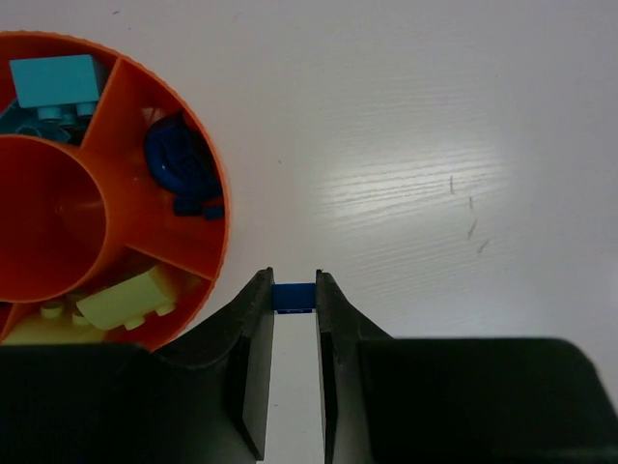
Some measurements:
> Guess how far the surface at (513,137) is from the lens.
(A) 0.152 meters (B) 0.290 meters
B
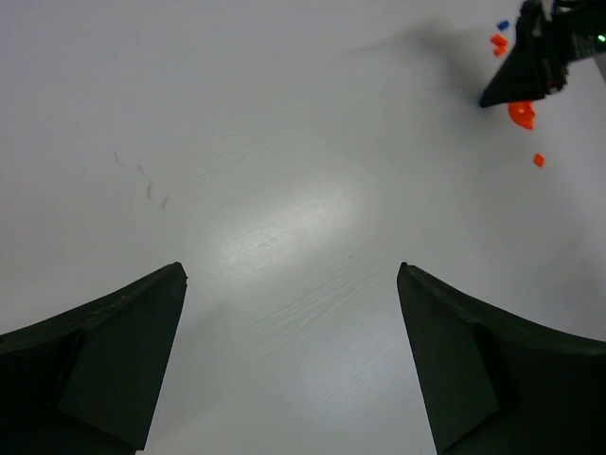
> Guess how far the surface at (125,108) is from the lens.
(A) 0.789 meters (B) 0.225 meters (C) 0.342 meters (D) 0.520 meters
C
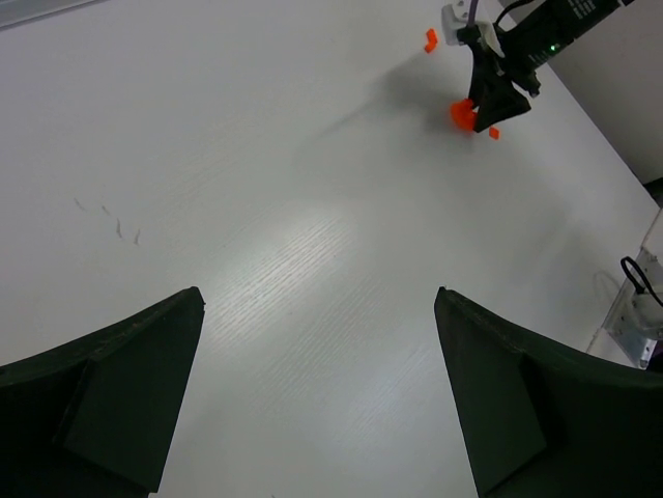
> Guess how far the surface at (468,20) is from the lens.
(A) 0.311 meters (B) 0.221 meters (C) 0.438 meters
C
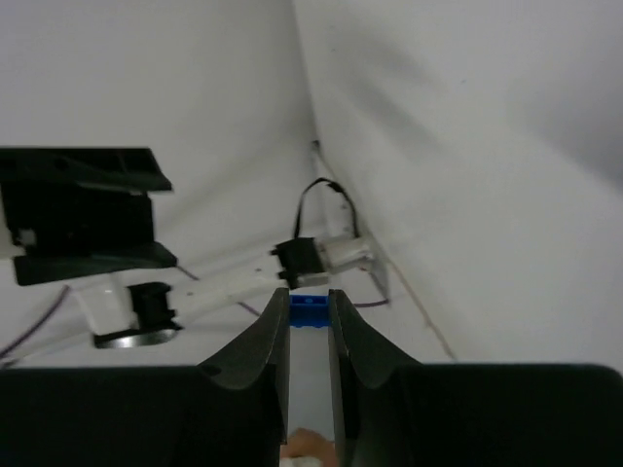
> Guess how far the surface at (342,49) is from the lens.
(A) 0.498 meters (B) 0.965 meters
A
